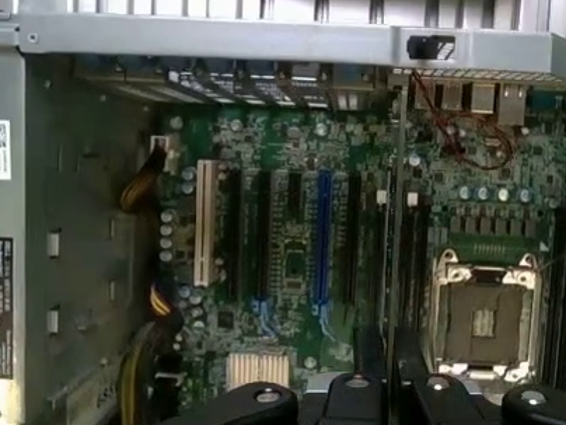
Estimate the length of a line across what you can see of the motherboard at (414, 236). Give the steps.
Physical size ≈ 27.5 cm
Opposite edges: (160, 254), (554, 227)
Size in the image = √((554 - 160)² + (254 - 227)²) = 395 px
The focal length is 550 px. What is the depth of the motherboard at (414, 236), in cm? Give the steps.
Depth = focal length × physical size / size in the image = 550 × 27.5 / 395 = 38.3 cm
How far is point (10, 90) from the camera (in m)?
0.236
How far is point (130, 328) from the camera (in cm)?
36.8
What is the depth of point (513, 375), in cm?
39.0
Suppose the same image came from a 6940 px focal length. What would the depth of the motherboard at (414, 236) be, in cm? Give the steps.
Depth = focal length × physical size / size in the image = 6940 × 27.5 / 395 = 483.2 cm
